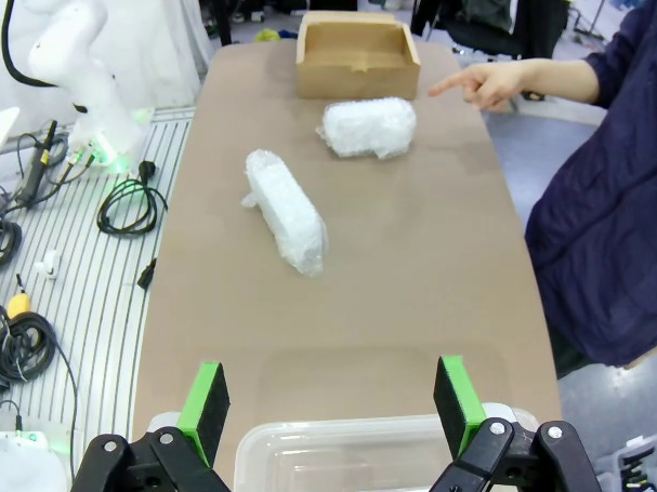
> How much distance separates the camera from pixel <646, 108>?
Maybe 40.8 cm.
> How much distance separates the camera from pixel <428, 278>?
Maybe 57.0 cm.
> How much distance separates the camera from pixel <64, 60>?
Maybe 57.2 cm.
> How much distance separates the camera from pixel <236, 95>?
Maybe 79.5 cm.
> How much distance separates the camera from pixel <605, 468>?
Maybe 107.6 cm.
